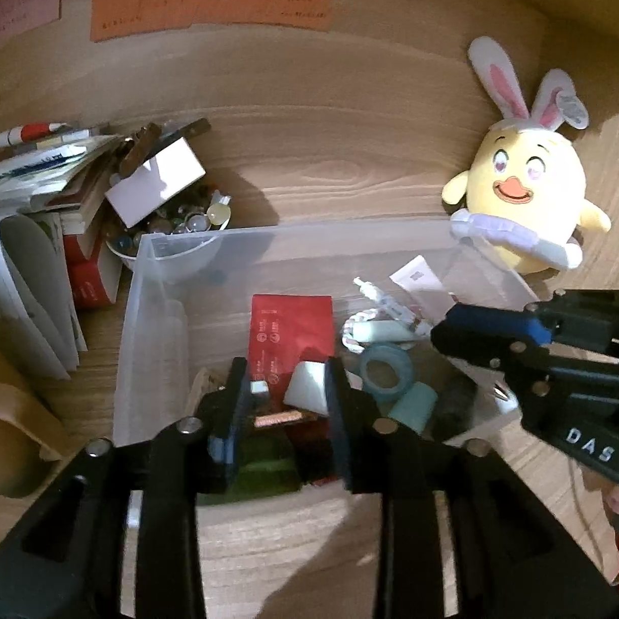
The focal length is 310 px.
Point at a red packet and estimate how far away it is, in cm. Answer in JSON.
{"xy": [290, 327], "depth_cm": 19.8}
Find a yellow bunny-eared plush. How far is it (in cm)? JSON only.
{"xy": [526, 177], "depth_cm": 23.4}
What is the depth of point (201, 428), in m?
0.077
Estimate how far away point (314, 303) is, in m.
0.210
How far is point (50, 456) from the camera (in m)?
0.123
